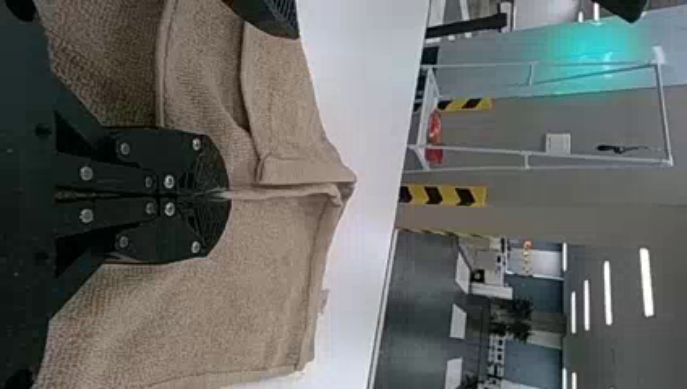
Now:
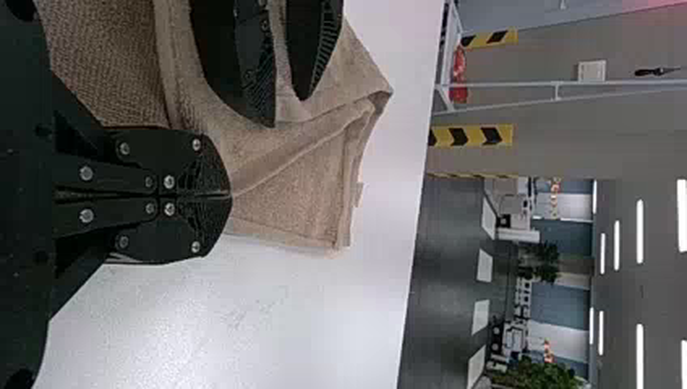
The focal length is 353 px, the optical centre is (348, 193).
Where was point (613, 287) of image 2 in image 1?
[584, 348]
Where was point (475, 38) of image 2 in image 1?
[451, 102]
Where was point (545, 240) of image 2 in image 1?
[518, 296]
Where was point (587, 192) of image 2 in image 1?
[557, 249]
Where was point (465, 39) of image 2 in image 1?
[442, 103]
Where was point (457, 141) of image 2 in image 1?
[432, 200]
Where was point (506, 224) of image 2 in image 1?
[480, 279]
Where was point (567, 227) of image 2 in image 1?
[540, 284]
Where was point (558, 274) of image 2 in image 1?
[530, 332]
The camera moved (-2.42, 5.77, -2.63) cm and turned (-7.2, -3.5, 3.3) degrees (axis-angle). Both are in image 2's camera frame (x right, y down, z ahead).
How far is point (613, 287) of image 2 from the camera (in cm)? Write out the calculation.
In image 1: (584, 348)
Lens distortion: small
Corrected for the turn = (584, 348) rotated by (7.2, 3.5, -3.3) degrees = (613, 289)
Disparity in y = 289 - 287 = 2 px, too small to triangulate
Depth by eye: about 899.1 cm
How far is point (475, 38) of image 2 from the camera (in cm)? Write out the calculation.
In image 1: (451, 102)
Lens distortion: small
Corrected for the turn = (451, 102) rotated by (7.2, 3.5, -3.3) degrees = (473, 44)
Disparity in y = 44 - 38 = 6 px, too small to triangulate
Depth by eye: about 221.9 cm
